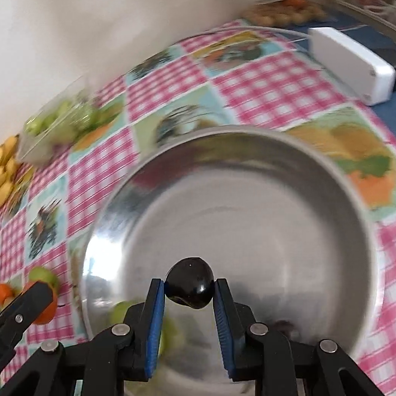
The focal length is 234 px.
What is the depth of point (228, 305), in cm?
9.3
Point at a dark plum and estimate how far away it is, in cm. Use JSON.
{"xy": [189, 288], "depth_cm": 11.4}
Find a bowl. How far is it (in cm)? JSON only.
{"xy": [263, 200], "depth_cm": 18.0}
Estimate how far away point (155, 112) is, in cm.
27.9
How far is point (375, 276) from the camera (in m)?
0.10
